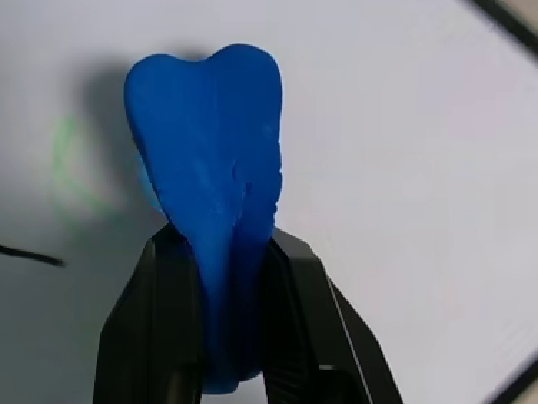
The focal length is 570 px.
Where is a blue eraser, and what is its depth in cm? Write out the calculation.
Location: (202, 116)
Endpoints: (199, 61), (240, 380)
Span in the image = √((240 - 199)² + (380 - 61)²) = 322 px
Physical span ≈ 6.8 cm
Distance = focal length · physical span / span in the image = 570 · 6.8 / 322 = 12.0 cm
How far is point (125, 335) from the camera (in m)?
0.090
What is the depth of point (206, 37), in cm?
15.9
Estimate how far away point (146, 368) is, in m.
0.083
